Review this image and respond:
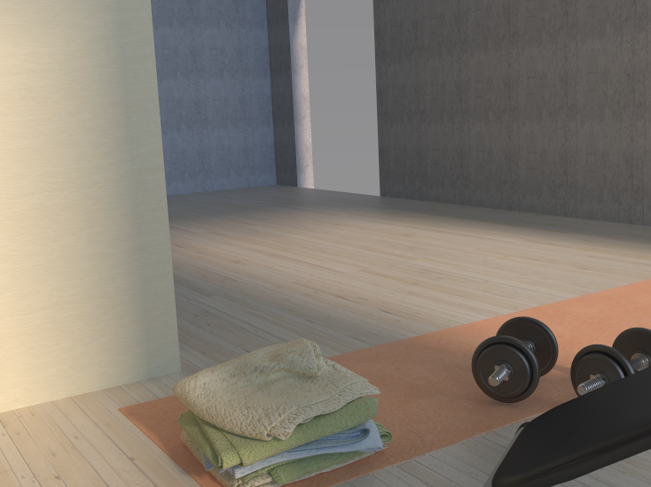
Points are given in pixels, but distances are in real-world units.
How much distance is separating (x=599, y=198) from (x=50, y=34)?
3.73 meters

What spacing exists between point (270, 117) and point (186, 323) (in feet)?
18.5

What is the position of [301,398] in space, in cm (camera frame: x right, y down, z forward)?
(-5, 32, 164)

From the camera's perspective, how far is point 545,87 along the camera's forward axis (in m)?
5.14

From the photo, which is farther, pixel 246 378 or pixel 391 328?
pixel 391 328

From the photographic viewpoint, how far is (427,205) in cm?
604

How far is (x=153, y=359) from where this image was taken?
233 centimetres

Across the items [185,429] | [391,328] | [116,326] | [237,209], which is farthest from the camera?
[237,209]

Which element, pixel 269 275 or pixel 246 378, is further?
pixel 269 275

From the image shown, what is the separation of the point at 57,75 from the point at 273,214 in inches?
152

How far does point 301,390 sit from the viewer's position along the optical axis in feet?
5.64

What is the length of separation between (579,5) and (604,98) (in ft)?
1.99

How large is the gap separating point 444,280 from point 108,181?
171 centimetres

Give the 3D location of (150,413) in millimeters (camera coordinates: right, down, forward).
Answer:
(-455, 442, 2054)

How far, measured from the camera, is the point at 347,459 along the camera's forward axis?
5.53 feet

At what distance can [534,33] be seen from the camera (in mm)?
5162

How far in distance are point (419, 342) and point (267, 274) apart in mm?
1359

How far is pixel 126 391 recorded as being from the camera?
223cm

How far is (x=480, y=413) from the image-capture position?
1939mm

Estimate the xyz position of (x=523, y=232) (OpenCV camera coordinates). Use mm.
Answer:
(1166, -65, 4604)

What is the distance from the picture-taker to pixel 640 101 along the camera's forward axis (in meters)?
4.55

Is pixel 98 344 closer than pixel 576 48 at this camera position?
Yes

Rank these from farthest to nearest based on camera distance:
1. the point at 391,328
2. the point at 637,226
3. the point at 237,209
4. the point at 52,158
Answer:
the point at 237,209 > the point at 637,226 > the point at 391,328 > the point at 52,158
